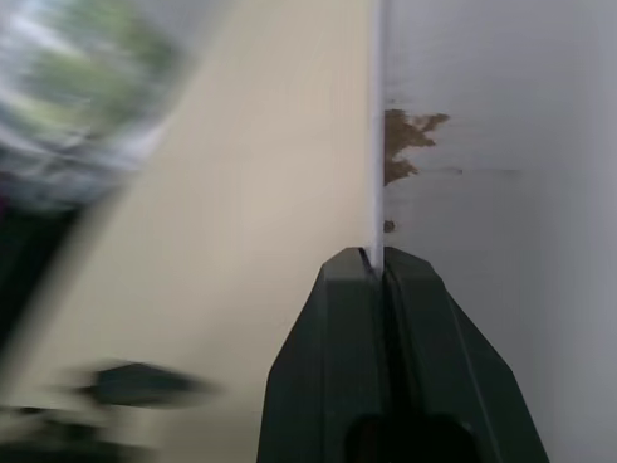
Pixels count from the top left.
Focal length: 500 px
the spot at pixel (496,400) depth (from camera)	6.1 cm
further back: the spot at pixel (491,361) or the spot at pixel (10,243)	the spot at pixel (10,243)
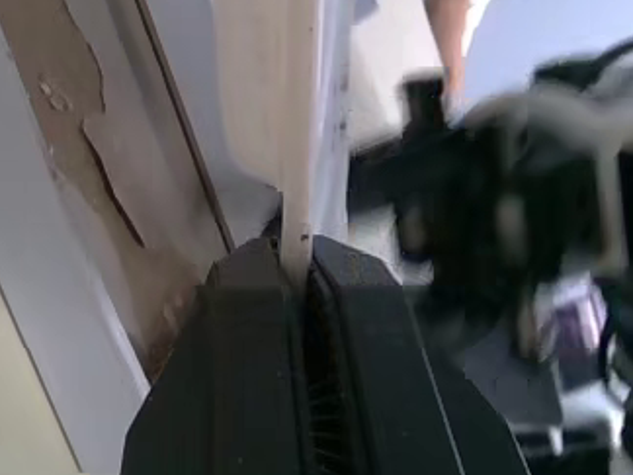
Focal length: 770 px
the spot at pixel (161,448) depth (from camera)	6.3 cm
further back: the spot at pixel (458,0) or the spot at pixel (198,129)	the spot at pixel (458,0)
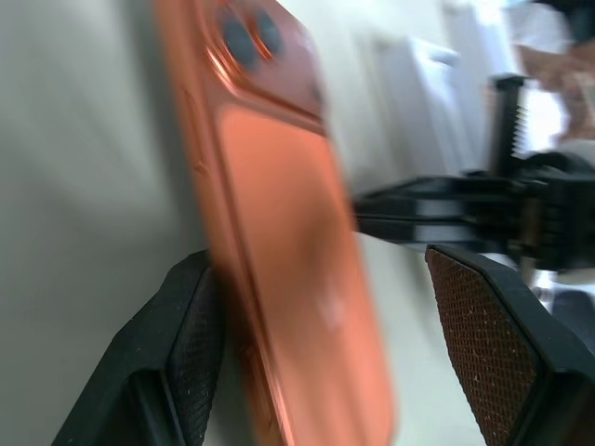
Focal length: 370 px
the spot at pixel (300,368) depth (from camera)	9.4 cm
